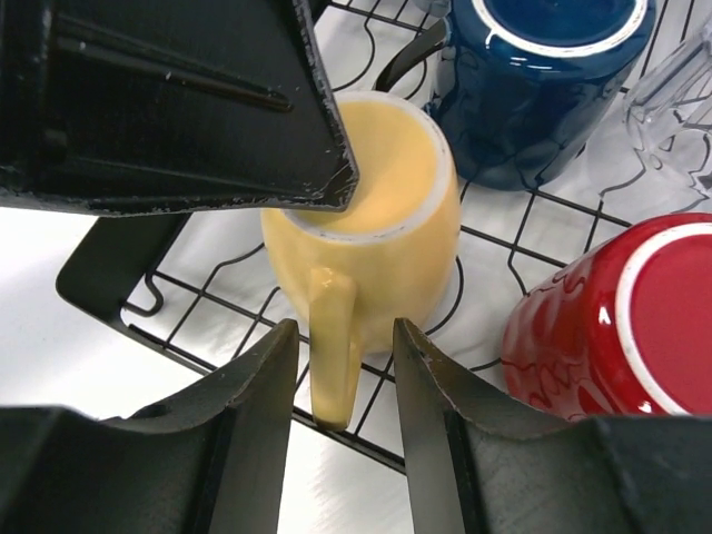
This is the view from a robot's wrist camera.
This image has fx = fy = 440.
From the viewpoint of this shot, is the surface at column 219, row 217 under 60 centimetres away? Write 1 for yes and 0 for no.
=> 1
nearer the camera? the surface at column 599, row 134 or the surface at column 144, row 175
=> The surface at column 144, row 175
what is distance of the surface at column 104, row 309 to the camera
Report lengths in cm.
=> Roughly 21.2 centimetres
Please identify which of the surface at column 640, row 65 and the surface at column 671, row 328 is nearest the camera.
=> The surface at column 671, row 328
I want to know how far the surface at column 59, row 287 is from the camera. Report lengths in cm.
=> Roughly 18.1 centimetres
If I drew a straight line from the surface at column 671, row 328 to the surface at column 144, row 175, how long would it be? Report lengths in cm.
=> Roughly 14.6 centimetres
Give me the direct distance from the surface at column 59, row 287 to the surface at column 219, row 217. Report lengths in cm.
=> Roughly 9.4 centimetres
